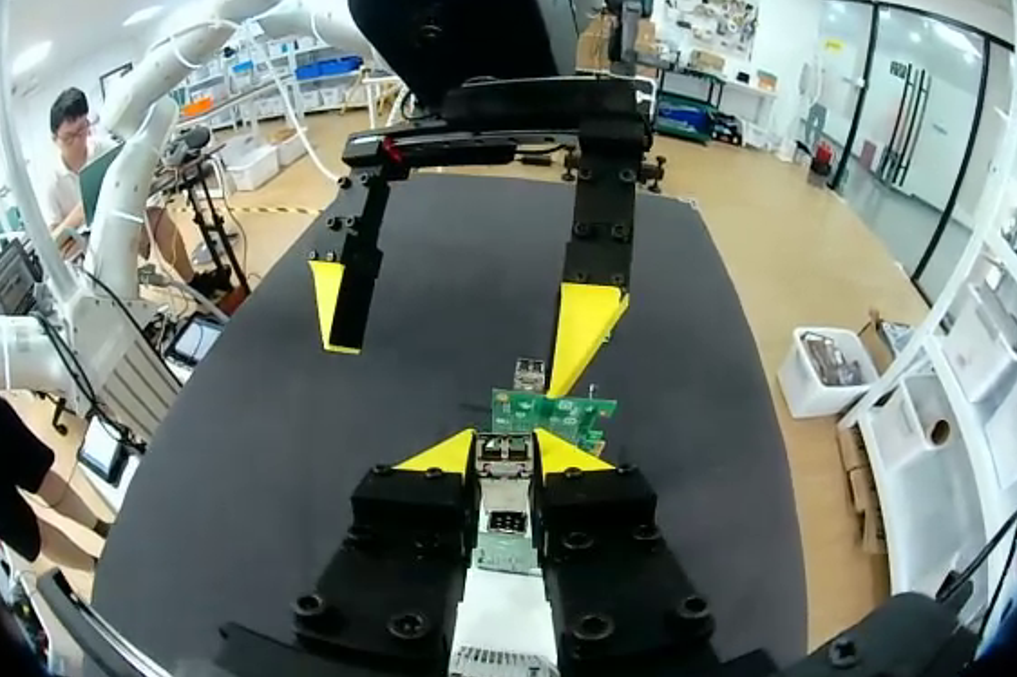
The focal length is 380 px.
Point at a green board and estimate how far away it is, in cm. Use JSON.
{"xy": [516, 411], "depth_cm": 20.4}
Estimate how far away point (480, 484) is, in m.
0.10
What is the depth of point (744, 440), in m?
0.31
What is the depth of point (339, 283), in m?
0.14
